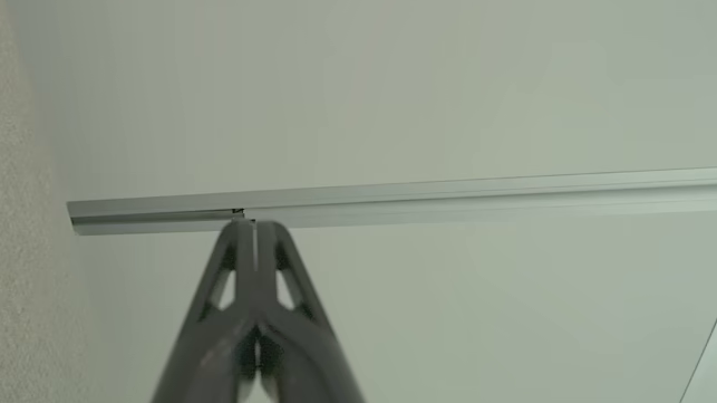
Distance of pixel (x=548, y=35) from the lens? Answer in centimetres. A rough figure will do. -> 44 centimetres.
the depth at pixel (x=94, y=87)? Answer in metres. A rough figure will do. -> 0.41 metres.
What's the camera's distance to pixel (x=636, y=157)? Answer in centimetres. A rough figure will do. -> 50 centimetres.
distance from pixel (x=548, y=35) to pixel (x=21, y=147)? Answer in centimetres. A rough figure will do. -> 39 centimetres.
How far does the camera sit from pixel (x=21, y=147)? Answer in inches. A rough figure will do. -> 12 inches.
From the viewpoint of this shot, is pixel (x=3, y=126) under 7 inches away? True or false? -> False.
